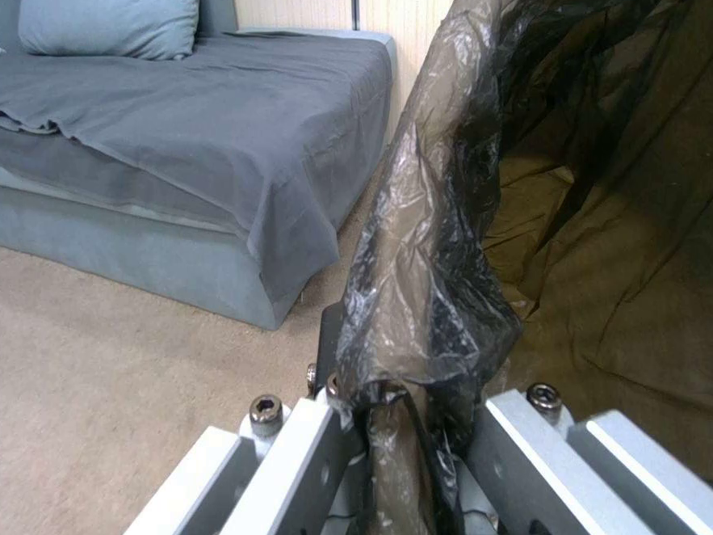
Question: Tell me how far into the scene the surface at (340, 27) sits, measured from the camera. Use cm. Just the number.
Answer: 122.5

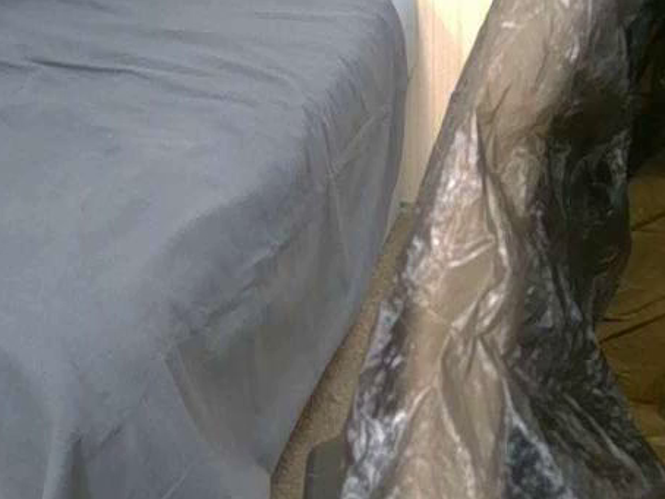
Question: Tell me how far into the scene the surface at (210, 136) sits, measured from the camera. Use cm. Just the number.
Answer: 61.9

